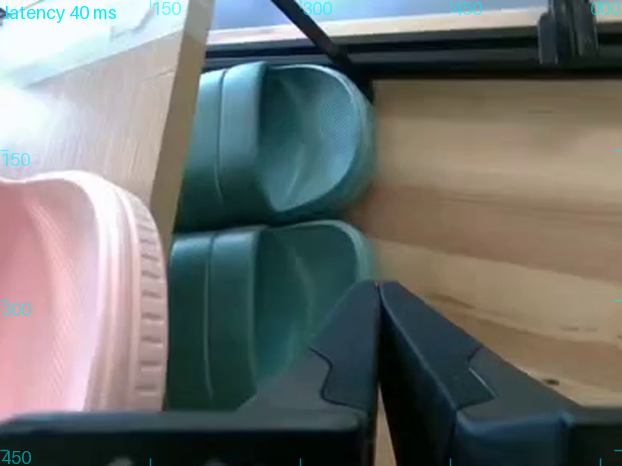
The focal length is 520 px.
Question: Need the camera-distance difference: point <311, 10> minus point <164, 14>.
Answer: 17 cm

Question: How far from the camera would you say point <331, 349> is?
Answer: 7 cm

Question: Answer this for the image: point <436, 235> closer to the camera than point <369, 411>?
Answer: no

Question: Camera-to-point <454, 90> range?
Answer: 29 cm

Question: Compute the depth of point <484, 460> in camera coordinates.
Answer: 5 cm

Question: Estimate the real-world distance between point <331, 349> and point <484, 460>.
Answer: 3 cm

